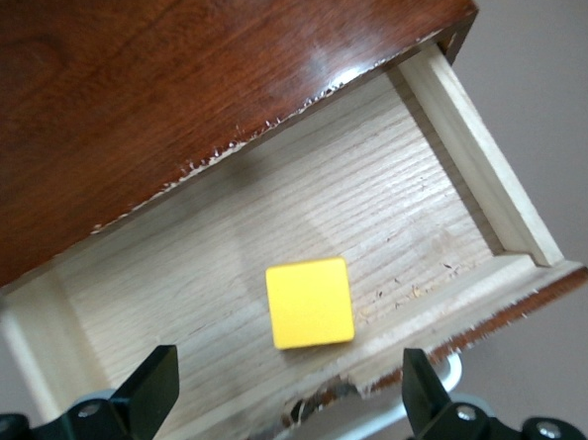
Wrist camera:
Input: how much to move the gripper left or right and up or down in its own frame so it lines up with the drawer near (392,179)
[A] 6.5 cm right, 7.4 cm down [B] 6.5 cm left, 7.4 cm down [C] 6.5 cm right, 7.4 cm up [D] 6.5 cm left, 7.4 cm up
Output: [C]
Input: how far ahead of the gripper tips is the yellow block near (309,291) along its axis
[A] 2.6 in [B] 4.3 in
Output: [A]
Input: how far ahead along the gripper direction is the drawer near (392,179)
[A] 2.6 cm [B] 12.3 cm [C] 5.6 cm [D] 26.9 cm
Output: [B]
